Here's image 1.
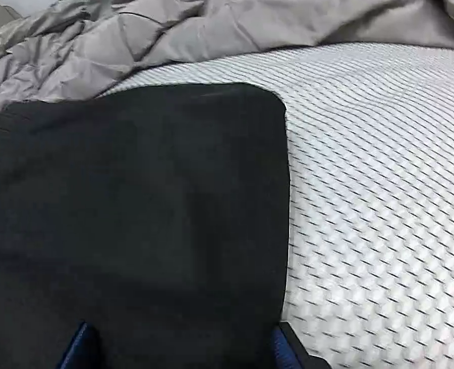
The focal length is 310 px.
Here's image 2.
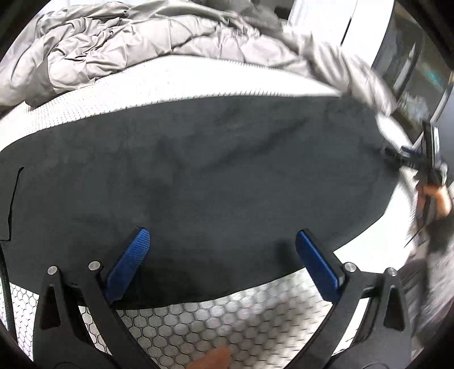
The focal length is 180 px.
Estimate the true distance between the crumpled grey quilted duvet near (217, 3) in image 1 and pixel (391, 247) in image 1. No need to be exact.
480 mm.
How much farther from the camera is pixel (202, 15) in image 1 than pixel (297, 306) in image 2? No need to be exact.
390 mm.
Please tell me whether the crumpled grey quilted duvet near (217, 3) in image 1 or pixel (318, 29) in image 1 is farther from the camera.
The crumpled grey quilted duvet near (217, 3) in image 1.
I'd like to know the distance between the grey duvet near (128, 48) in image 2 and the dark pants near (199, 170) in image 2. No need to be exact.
446 mm.
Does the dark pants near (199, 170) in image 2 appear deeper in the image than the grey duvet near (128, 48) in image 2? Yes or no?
No.
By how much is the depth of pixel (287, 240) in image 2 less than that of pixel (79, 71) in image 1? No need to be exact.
383 mm.
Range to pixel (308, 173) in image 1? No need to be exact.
223 mm.
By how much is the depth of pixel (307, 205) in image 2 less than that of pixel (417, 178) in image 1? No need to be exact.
41 mm.
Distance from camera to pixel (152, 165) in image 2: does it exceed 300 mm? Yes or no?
No.
